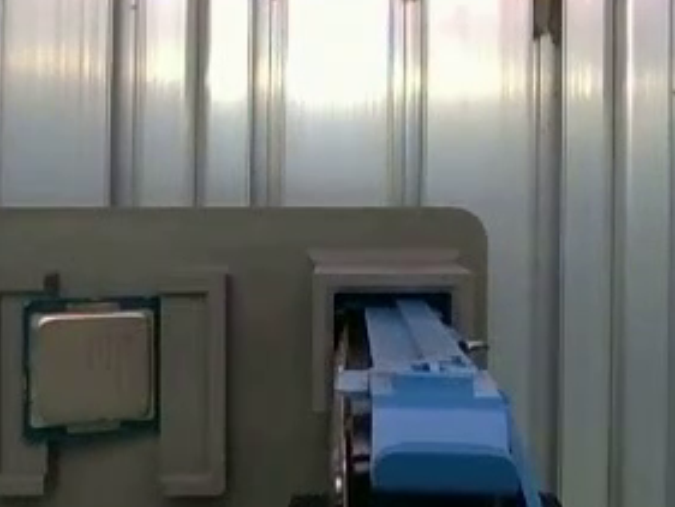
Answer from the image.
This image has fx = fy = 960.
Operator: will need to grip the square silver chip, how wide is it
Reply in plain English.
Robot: About 31 mm, judging by the image.
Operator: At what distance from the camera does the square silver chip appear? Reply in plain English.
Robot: About 251 mm.
